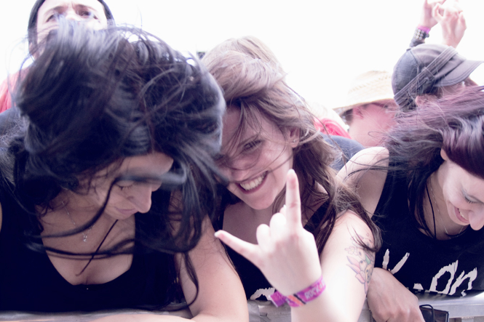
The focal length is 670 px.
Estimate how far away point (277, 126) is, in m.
1.291
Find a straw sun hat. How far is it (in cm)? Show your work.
Pixel: (367, 89)
Endpoints: (335, 108), (391, 77)
Span in pixels = √((391 − 335)² + (108 − 77)²) = 64 px
Actual span ≈ 23.1 cm
Distance = focal length × actual span ÷ span in pixels = 670 × 23.1 ÷ 64 = 241.8 cm
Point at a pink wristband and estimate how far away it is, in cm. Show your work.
Pixel: (300, 295)
Endpoints: (273, 303), (324, 287)
Span in pixels = √((324 − 273)² + (303 − 287)²) = 53 px
Actual span ≈ 8.4 cm
Distance = focal length × actual span ÷ span in pixels = 670 × 8.4 ÷ 53 = 106.2 cm
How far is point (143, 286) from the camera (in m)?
1.252
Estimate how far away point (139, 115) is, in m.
1.056
